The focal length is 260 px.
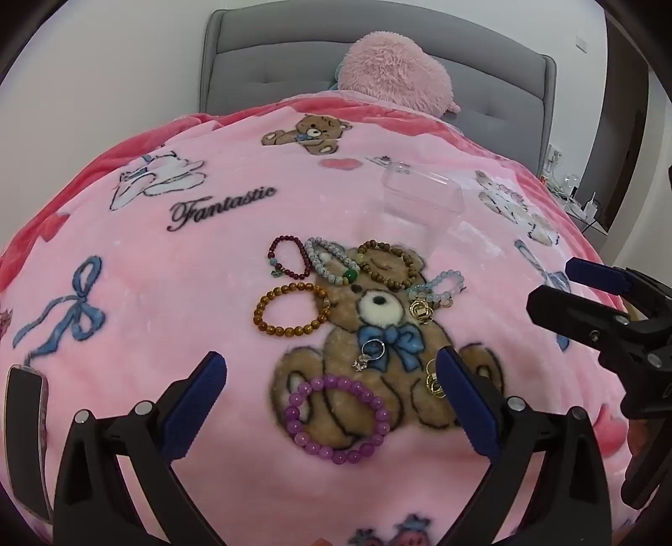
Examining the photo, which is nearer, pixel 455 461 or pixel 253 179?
pixel 455 461

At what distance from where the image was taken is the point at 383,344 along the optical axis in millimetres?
205

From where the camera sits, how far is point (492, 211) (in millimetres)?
376

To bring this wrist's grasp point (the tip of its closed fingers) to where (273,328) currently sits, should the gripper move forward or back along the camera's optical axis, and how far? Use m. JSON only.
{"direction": "forward", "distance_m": 0.069}

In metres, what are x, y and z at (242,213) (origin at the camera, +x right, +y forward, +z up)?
(-0.119, 0.318, 0.092)

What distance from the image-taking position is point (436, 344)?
0.21 m

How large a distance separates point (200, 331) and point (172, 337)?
0.089 feet

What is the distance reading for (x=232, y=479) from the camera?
0.12 m

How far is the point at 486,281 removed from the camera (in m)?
0.26

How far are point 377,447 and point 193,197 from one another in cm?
37.7

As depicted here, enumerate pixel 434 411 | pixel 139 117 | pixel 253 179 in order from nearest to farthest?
pixel 434 411
pixel 253 179
pixel 139 117

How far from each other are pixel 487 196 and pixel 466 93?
63.9 cm

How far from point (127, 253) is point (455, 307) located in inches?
15.08

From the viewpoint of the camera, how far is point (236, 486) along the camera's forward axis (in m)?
0.12

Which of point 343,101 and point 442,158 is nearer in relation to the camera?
point 442,158

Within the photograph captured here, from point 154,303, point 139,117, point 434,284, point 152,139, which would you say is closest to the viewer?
point 154,303

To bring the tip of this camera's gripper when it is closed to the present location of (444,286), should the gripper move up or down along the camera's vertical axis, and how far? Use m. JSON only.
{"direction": "up", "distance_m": 0.031}

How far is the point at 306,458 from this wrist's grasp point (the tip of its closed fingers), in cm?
8.1

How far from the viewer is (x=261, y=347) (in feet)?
0.63

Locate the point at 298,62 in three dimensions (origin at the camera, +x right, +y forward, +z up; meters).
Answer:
(-0.130, 0.723, 0.850)

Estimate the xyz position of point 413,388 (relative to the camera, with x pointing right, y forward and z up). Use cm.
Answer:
(6.2, 17.9, -8.1)

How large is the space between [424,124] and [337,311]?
0.68m

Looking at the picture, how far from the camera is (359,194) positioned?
1.209ft

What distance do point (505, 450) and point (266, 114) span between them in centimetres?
76.6

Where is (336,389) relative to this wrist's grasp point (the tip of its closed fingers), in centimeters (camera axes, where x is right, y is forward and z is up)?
(0.3, 4.2, -4.1)

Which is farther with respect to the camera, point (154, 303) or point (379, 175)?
point (379, 175)

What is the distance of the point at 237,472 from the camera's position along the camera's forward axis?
0.12 metres
